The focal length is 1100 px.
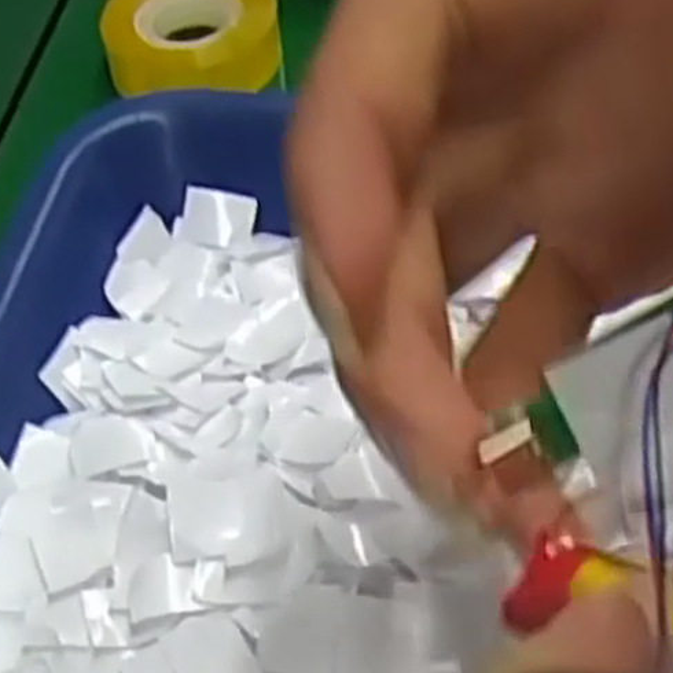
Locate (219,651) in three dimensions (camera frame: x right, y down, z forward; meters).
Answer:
(-0.023, 0.063, 0.212)

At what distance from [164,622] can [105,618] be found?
1.3 cm

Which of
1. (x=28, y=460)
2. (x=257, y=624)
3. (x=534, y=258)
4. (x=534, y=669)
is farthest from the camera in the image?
(x=28, y=460)

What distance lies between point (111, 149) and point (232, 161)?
3.4 centimetres

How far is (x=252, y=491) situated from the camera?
0.773 ft

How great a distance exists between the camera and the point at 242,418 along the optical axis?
0.844 ft

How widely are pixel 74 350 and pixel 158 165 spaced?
66 mm

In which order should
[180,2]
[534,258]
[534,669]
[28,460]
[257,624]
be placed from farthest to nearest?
[180,2] > [28,460] > [257,624] > [534,258] > [534,669]

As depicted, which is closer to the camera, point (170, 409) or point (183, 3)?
point (170, 409)

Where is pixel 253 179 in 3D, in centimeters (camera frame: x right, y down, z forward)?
(-2.4, -4.4, 31.4)

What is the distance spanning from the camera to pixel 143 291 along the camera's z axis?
298 millimetres

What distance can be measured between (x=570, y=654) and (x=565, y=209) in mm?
88

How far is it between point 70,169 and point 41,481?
98 millimetres

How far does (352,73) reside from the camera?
0.426 ft

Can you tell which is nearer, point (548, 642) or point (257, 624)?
point (548, 642)

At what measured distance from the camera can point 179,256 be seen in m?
0.31

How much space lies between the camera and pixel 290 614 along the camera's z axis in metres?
0.21

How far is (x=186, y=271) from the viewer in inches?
11.98

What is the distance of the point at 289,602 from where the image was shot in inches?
8.47

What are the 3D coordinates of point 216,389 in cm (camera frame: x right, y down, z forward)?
(-2.9, 1.3, 26.7)

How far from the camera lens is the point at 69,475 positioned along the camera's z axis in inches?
9.82

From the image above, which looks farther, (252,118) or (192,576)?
(252,118)
